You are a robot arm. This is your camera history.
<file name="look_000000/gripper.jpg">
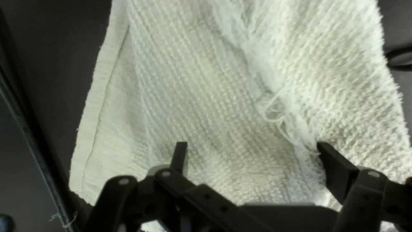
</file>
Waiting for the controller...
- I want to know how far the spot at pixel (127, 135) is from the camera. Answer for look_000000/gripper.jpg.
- Close to 172 millimeters.
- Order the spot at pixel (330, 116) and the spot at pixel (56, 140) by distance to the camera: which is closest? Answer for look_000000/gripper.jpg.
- The spot at pixel (330, 116) is closest.
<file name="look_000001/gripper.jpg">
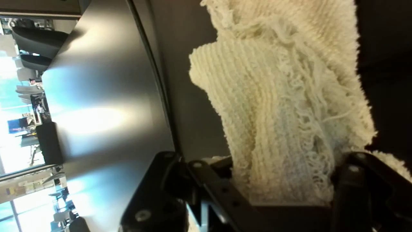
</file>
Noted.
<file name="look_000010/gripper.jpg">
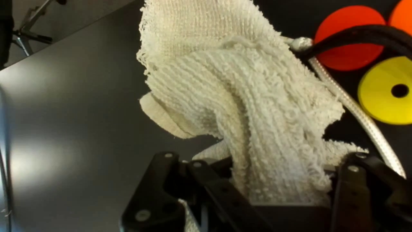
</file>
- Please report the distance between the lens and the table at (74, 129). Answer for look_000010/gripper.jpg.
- It's about 340 millimeters away.
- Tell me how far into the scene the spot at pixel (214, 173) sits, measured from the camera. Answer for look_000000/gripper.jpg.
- Roughly 160 millimeters from the viewpoint.
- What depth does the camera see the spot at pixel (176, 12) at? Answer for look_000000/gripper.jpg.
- Looks like 134 millimeters.
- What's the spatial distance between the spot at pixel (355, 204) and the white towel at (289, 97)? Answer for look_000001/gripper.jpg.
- Straight line: 60 millimeters.
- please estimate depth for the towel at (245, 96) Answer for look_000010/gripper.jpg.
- The depth is 134 millimeters.
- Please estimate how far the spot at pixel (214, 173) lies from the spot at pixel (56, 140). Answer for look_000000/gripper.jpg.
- Looks like 132 millimeters.
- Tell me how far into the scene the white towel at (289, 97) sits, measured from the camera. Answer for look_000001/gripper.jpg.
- 127 millimeters, roughly.
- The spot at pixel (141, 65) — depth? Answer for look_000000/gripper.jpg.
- Estimated at 144 millimeters.
